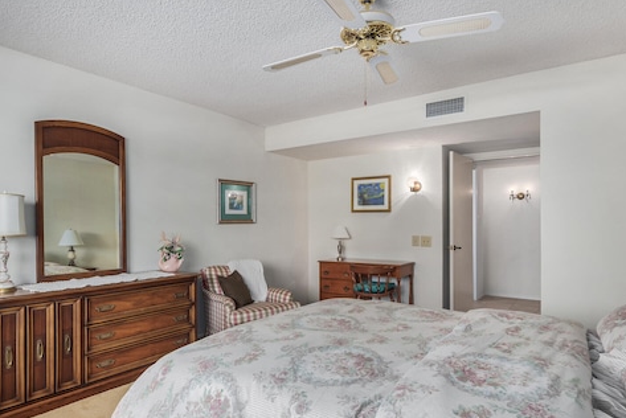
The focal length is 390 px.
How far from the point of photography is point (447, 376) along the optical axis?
1271 millimetres

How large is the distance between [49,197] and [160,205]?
3.22 ft

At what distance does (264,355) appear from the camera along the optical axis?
1542mm

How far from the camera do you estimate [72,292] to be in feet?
8.26

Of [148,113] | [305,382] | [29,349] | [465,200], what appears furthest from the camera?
[465,200]

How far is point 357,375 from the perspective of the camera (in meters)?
1.37

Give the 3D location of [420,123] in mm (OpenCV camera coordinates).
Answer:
(1016, -809, 3838)

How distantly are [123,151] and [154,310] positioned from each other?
141 centimetres

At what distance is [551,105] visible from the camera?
3.27 meters

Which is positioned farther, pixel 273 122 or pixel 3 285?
pixel 273 122

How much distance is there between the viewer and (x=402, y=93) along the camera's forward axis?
3.77 metres

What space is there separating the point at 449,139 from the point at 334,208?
1.76 m

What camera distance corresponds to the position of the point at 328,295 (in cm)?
497

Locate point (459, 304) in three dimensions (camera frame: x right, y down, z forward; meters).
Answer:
(1.76, 1.16, 4.75)

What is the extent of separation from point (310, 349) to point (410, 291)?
3.30m

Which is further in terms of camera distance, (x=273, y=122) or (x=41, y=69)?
(x=273, y=122)

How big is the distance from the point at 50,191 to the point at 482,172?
5.79 metres

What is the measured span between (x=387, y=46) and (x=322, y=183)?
2852 mm

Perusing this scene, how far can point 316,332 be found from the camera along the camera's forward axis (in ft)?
6.22

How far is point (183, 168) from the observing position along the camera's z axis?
3906 millimetres

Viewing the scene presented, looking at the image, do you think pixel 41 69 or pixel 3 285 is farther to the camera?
pixel 41 69

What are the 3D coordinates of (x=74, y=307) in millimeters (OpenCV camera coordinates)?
(-1615, 669, 2542)

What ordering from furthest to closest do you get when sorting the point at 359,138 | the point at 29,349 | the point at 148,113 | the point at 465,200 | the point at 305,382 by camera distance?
the point at 465,200
the point at 359,138
the point at 148,113
the point at 29,349
the point at 305,382
